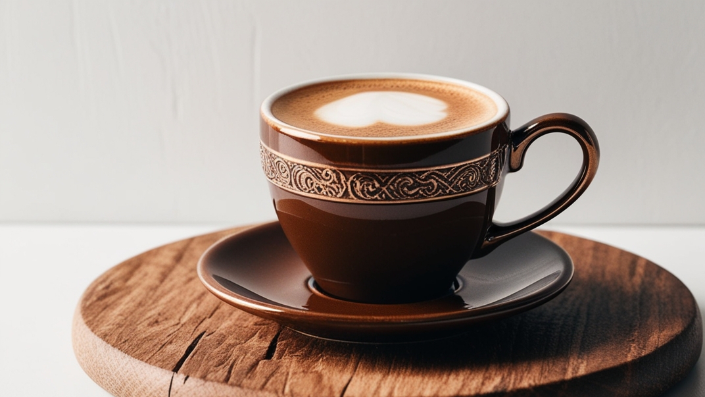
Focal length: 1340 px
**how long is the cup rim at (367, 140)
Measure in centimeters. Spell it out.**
nine centimetres

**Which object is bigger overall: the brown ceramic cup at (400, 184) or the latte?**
the brown ceramic cup

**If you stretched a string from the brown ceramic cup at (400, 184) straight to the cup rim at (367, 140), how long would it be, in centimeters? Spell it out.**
two centimetres

